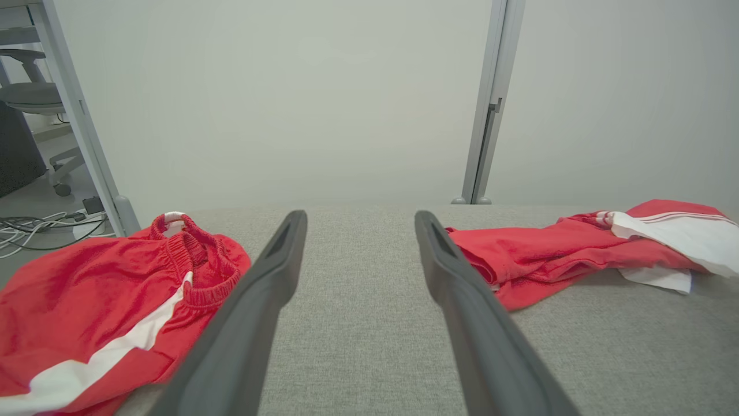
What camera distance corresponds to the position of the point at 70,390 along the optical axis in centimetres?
16.6

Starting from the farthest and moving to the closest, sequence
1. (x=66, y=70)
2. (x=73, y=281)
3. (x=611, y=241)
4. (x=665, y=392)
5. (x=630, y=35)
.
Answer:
(x=66, y=70) > (x=630, y=35) > (x=611, y=241) > (x=73, y=281) > (x=665, y=392)

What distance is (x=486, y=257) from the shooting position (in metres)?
0.263

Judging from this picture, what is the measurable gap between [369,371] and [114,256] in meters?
0.255

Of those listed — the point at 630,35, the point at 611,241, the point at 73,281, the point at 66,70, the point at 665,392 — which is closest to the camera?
the point at 665,392

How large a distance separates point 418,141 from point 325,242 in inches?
17.34

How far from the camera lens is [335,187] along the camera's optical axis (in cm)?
77.6

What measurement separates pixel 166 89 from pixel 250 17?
0.904ft

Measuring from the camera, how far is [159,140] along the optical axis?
728 mm

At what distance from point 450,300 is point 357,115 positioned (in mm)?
660

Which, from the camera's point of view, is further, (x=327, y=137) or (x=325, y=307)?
(x=327, y=137)

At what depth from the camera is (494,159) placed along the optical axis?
0.736 meters

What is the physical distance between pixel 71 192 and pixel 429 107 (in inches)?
73.64

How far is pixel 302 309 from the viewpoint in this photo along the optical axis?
268 millimetres

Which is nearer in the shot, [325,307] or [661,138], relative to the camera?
[325,307]

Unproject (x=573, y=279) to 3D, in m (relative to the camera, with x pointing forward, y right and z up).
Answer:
(0.289, 0.214, -0.082)

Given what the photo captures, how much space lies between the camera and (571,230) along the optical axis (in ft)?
1.086

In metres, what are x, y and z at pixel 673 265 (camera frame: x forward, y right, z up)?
(0.272, 0.313, -0.066)

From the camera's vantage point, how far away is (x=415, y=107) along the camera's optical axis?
2.223 ft

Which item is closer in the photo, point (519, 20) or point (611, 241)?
point (611, 241)

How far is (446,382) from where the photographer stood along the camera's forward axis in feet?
0.681

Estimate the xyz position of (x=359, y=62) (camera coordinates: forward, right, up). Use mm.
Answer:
(637, -18, 315)

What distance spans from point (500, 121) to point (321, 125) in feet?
1.445
